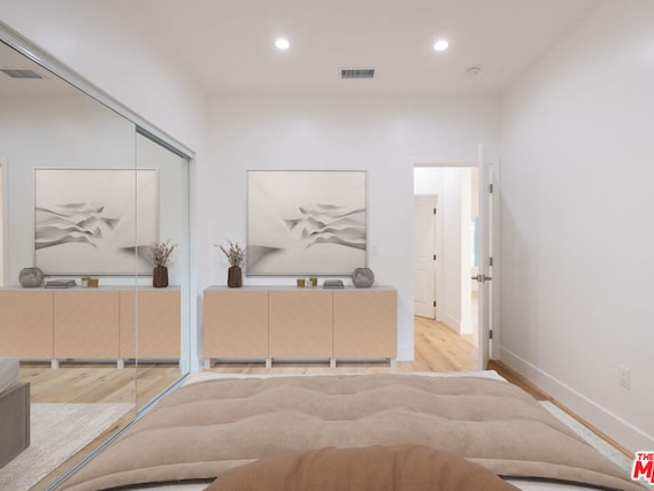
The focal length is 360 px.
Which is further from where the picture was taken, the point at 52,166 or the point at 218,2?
the point at 218,2

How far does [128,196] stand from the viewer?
2.36 m

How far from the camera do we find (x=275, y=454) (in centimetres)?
102

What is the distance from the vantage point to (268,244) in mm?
3905

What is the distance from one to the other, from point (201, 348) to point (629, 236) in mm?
3630

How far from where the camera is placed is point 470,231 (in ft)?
17.3

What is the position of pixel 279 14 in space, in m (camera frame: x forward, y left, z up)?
(2.55, 0.34, 1.65)

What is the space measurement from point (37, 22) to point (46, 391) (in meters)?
1.72

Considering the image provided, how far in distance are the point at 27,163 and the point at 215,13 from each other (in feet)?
5.61

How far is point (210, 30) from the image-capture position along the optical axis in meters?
2.73

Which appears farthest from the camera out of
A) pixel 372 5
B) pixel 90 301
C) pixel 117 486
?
pixel 372 5

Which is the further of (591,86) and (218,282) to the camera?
(218,282)

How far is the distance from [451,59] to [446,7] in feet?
2.44

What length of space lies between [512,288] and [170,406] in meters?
3.34

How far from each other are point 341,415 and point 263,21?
2684mm

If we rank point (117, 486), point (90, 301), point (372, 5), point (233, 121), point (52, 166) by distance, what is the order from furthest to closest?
1. point (233, 121)
2. point (372, 5)
3. point (90, 301)
4. point (52, 166)
5. point (117, 486)

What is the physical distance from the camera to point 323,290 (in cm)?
357

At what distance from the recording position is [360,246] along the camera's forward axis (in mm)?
3923

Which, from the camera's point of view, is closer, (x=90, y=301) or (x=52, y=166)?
(x=52, y=166)

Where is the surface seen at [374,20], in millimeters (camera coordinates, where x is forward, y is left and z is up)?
(2621, -341, 1645)

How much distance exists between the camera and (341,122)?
393 centimetres

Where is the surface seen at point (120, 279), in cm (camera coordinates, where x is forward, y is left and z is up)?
(232, 136, -23)

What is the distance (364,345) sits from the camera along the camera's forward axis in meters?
3.59
